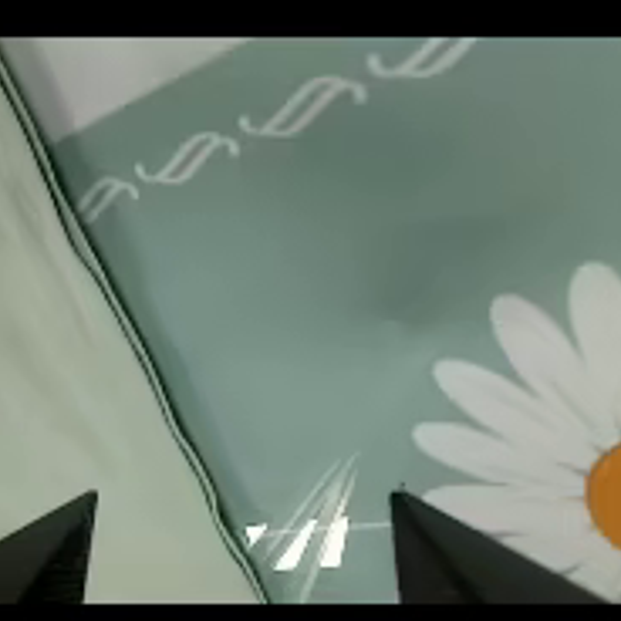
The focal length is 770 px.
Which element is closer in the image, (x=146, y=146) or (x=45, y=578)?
(x=45, y=578)

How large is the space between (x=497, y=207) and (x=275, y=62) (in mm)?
62

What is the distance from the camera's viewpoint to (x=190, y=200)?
21.5 cm

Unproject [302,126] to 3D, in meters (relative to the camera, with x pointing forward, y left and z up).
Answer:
(0.193, 0.002, 0.045)

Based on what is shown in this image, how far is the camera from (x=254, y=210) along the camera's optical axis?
208 millimetres

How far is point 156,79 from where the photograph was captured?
20.3 cm

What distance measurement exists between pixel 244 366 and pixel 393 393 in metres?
0.047

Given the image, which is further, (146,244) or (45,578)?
(146,244)

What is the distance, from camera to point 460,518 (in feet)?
0.725

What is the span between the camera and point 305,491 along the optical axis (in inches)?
9.49

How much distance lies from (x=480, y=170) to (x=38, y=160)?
0.429 ft

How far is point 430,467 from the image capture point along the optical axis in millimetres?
218

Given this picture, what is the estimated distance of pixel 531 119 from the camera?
17.1 cm

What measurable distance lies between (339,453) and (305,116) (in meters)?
0.098

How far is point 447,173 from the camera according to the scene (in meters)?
0.183

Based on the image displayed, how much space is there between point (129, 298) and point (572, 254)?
129mm

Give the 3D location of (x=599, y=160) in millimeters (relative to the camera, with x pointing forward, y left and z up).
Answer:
(169, -59, 31)

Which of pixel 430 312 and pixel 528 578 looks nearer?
pixel 528 578

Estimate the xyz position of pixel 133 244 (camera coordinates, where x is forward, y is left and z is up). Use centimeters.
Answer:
(22.9, 5.3, 2.0)

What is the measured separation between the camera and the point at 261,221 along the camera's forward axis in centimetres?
20.8
